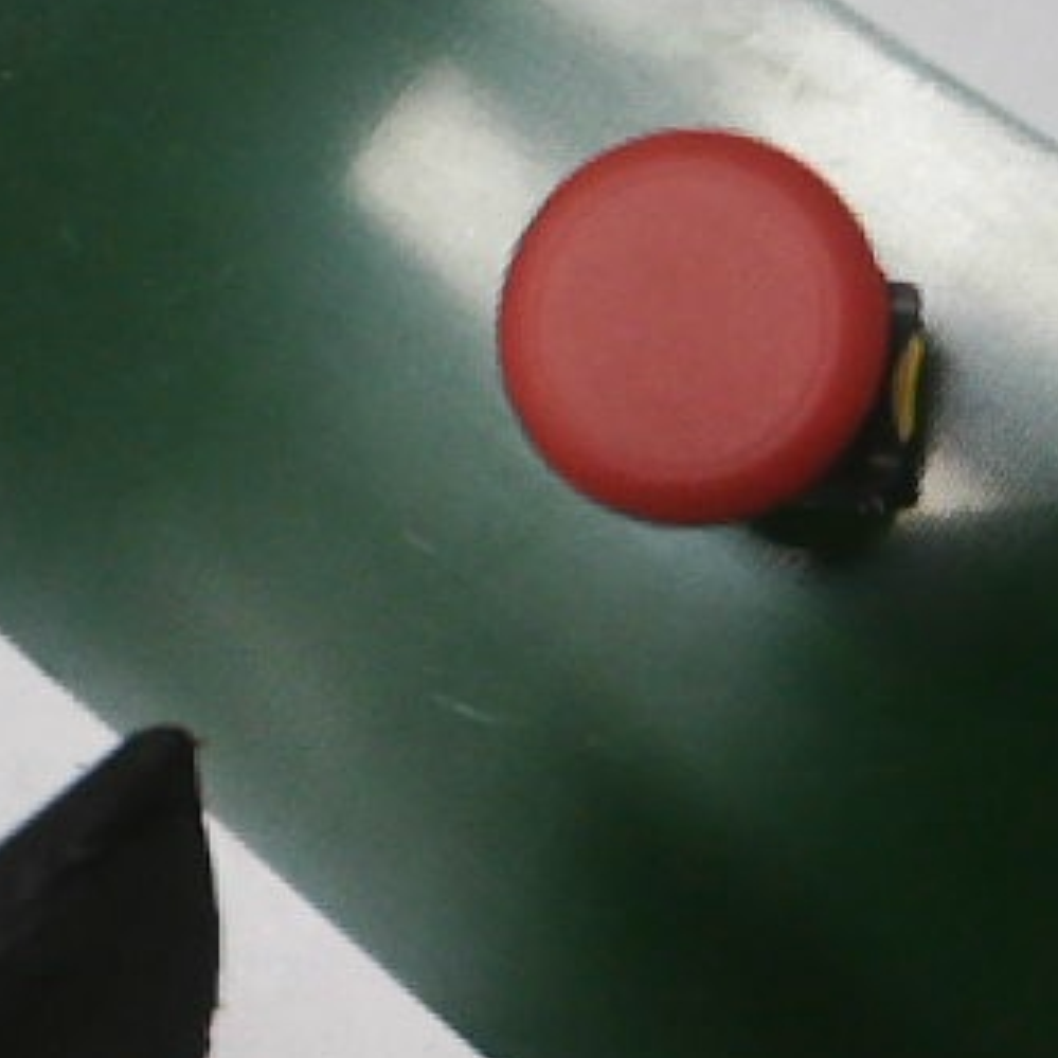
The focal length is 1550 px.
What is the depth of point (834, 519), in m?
0.211
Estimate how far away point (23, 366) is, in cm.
23.2
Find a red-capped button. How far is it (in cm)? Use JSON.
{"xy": [694, 300], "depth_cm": 12.2}
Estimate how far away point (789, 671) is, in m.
0.210
